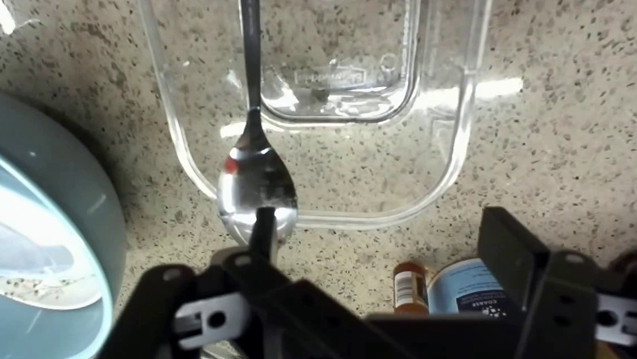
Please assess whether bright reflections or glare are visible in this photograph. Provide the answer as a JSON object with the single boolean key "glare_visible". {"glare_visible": true}
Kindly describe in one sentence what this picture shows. The picture shows a speckled countertop viewed from above, with a metal spoon, a clear plastic container, part of a light blue vessel and other items near dark gripper fingers.
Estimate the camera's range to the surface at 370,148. 269 mm
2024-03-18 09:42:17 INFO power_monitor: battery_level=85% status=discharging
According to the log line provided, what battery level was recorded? 85%
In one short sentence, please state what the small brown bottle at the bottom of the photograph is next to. It is next to a round blue container with a dark label.
